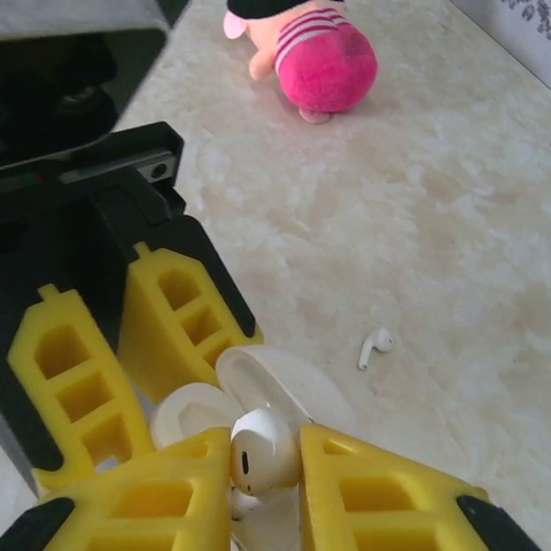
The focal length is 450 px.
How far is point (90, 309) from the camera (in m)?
0.145
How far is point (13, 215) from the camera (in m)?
0.105
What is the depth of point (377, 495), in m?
0.072
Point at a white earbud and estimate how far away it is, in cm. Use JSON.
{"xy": [263, 450], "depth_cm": 8.1}
